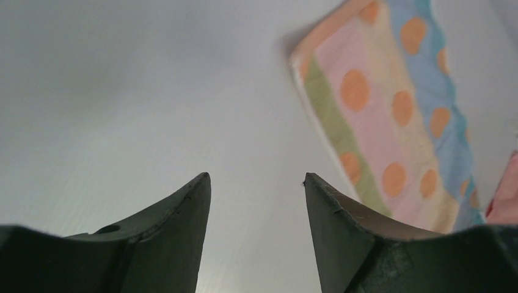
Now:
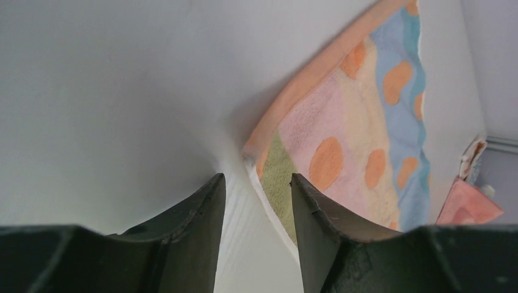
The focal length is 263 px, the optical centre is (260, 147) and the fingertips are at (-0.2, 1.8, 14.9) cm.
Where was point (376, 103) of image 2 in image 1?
[394, 50]
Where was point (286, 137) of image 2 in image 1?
[320, 60]
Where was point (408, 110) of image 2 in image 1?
[430, 62]
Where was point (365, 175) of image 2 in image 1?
[393, 111]
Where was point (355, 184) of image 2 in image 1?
[384, 116]
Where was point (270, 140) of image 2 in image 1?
[308, 59]
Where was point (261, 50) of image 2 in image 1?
out of view
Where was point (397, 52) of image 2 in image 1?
[407, 9]
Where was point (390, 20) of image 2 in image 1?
out of view
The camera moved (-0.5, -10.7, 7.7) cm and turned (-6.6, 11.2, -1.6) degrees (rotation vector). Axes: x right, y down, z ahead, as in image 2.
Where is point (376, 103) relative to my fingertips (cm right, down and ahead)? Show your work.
Match in image 1: (394, 50)
Lens distortion: small
Corrected for the turn = (394, 50) rotated by (6.6, -11.2, 1.6) degrees = (342, 26)
Parallax in y = 26 - 103 = -77 px
Pixels from centre = 26 - 147 = -121 px
Depth = (focal length * move down - pixels from centre * move ahead) / parallax = (263 * (-10.7) - (-121) * 7.7) / (-77) = (-2814.1 - (-931.7)) / (-77) = -1882.4 / (-77) = 24.4 cm
Right of the camera = (x - centre x) * depth / focal length = (376 - 260) * 24.4 / 263 = 10.8 cm
Down from the camera = (y - centre y) * depth / focal length = (103 - 147) * 24.4 / 263 = -4.1 cm
From the fingertips = (right, down, depth) - fingertips = (10.8, -4.1, 24.4) - (-0.2, 1.8, 14.9) = (11.0, -5.9, 9.5) cm
Between the fingers? no
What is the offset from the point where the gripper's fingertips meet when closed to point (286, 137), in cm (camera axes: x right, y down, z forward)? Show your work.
Match in image 1: (320, 60)
Lens distortion: small
Corrected for the turn = (320, 60) rotated by (6.6, -11.2, 1.6) degrees = (272, 29)
Parallax in y = 29 - 137 = -108 px
Pixels from centre = 29 - 147 = -118 px
Depth = (focal length * move down - pixels from centre * move ahead) / parallax = (263 * (-10.7) - (-118) * 7.7) / (-108) = (-2814.1 - (-908.6)) / (-108) = -1905.5 / (-108) = 17.6 cm
Right of the camera = (x - centre x) * depth / focal length = (286 - 260) * 17.6 / 263 = 1.7 cm
Down from the camera = (y - centre y) * depth / focal length = (137 - 147) * 17.6 / 263 = -0.7 cm
From the fingertips = (right, down, depth) - fingertips = (1.7, -0.7, 17.6) - (-0.2, 1.8, 14.9) = (1.9, -2.5, 2.7) cm
Between the fingers? no
